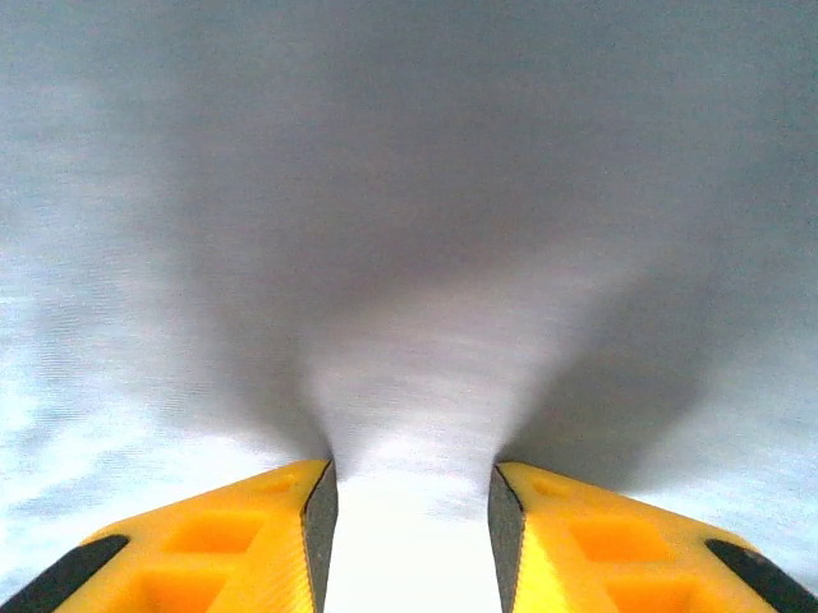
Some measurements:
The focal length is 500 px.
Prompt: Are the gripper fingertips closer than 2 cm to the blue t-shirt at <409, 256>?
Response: no

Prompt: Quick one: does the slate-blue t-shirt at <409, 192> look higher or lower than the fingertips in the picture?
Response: higher

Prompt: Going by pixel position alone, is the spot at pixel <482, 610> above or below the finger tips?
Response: below

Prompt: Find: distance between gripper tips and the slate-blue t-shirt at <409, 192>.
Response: approx 2.3 in

